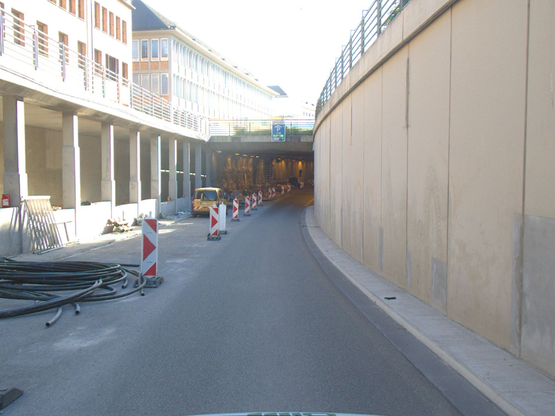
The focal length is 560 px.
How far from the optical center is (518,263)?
5.49m

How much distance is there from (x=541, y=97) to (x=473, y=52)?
5.60 ft

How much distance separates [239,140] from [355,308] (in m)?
37.8

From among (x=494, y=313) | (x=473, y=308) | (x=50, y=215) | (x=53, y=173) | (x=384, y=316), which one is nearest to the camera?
(x=494, y=313)

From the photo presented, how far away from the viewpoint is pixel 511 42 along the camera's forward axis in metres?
5.60

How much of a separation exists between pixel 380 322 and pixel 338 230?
38.1 feet

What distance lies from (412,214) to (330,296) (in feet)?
6.20

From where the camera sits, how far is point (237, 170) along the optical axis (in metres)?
61.0

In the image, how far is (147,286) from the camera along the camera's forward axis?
990cm

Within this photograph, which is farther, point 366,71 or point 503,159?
point 366,71

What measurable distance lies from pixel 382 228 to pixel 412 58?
3533 mm

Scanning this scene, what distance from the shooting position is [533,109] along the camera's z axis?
17.0ft

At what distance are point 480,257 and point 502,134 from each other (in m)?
1.37

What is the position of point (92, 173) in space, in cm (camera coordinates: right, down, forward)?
(-1126, -201, 3384)

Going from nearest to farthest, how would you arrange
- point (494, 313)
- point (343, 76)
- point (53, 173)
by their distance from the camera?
1. point (494, 313)
2. point (343, 76)
3. point (53, 173)

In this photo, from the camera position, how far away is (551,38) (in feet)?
15.9

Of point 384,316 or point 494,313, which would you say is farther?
point 384,316

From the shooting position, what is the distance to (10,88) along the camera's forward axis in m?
13.6

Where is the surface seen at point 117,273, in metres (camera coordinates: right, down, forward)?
(-2.96, 1.15, 10.30)

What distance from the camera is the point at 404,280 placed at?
9688mm

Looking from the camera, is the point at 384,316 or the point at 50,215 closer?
the point at 384,316

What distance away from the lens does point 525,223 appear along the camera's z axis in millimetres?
5356

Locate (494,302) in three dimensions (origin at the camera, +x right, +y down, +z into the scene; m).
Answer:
(2.31, 0.96, 6.04)
